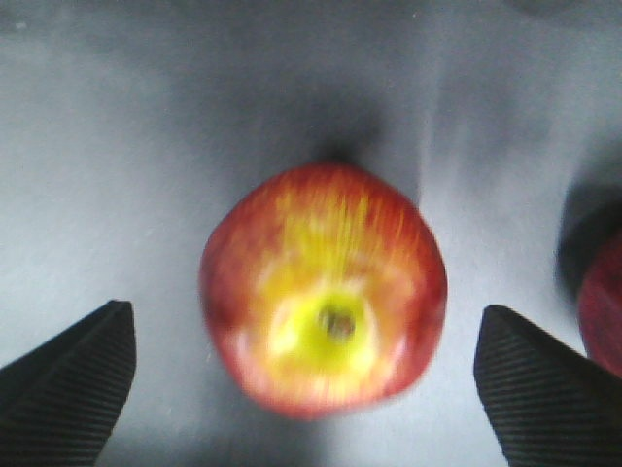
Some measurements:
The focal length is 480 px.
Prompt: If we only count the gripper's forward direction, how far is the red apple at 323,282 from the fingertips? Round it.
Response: 1cm

